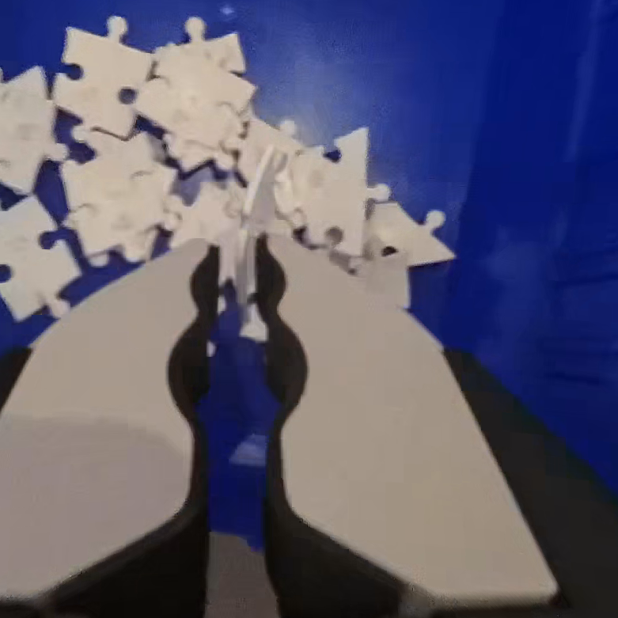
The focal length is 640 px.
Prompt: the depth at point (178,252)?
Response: That's 4.6 inches.

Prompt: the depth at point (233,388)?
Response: That's 7.8 inches.

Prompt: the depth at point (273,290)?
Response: That's 4.5 inches.

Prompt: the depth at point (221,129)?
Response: That's 7.6 inches.

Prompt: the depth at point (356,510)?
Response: That's 2.9 inches.

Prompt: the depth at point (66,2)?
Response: That's 7.5 inches.

